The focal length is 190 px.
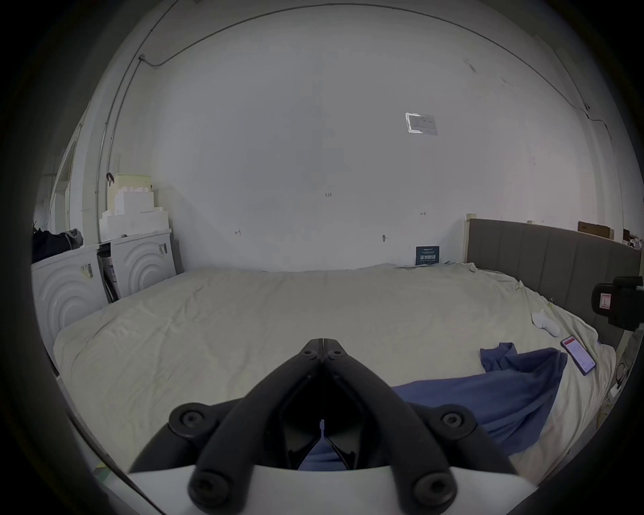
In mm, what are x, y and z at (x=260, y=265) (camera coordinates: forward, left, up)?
(1259, 424, -47)

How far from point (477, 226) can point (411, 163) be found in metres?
0.570

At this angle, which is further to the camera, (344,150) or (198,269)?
(198,269)

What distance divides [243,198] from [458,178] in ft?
4.838

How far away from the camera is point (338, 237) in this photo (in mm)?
1174

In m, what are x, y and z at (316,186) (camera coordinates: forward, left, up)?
(1.123, 0.039, 0.443)

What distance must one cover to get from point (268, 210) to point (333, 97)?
0.897m

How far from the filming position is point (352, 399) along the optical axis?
6.1 cm

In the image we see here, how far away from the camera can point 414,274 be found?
910mm

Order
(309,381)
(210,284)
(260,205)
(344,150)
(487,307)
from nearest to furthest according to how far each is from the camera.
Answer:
(309,381), (487,307), (210,284), (344,150), (260,205)

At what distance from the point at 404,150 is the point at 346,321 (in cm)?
109.3

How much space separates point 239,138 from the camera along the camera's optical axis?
3.566 feet

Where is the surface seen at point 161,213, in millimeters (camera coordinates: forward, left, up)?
(1110, 1260, 348)

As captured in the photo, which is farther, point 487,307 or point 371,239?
point 371,239

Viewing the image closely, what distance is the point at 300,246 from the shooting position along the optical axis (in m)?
1.208

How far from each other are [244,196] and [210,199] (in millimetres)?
302

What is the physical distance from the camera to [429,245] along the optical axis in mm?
1127

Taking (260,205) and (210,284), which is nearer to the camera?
(210,284)

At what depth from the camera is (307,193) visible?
3.728 ft

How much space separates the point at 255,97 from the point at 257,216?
919mm

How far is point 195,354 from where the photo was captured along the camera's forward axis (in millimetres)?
381

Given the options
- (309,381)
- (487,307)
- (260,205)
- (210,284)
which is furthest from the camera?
(260,205)

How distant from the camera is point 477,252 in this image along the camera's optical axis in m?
0.884
